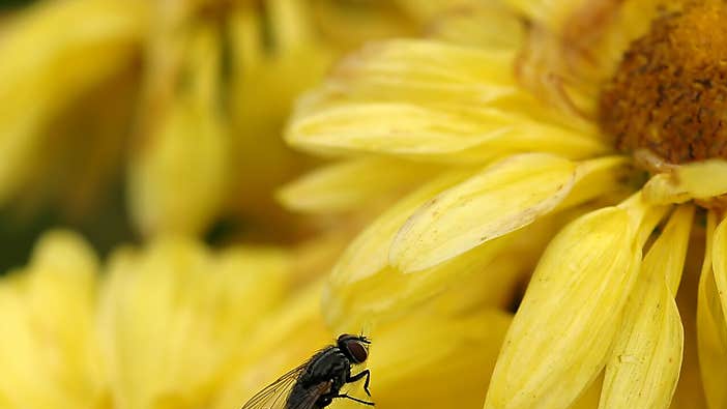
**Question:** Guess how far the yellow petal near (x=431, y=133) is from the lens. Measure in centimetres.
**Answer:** 12.2

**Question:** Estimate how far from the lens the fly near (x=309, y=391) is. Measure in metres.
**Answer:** 0.121

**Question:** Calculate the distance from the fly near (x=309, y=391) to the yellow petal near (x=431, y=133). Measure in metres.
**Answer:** 0.016

